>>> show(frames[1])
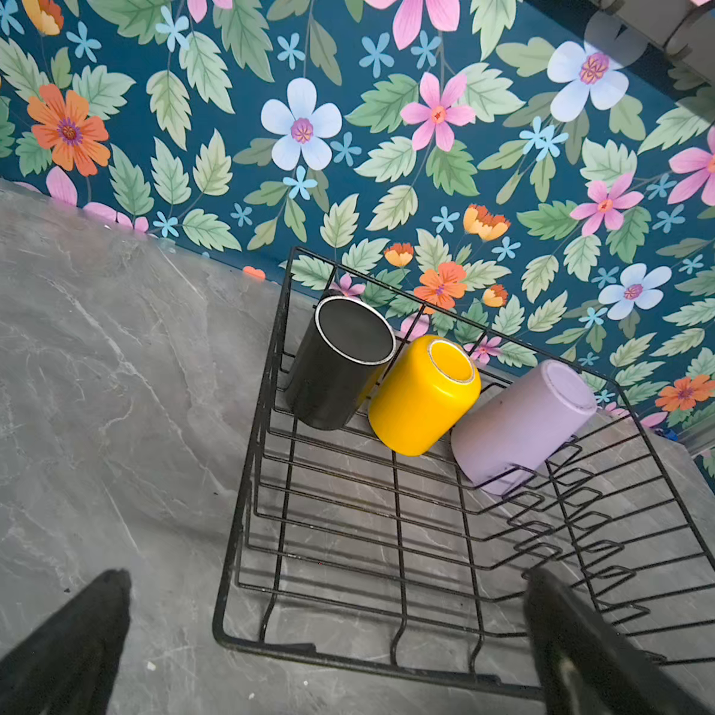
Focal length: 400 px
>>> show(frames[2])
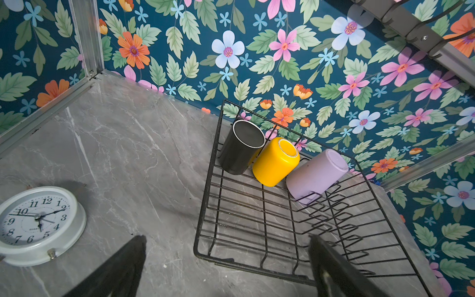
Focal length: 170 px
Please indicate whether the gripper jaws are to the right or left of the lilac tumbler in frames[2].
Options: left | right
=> left
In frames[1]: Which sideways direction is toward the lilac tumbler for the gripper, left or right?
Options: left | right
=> right
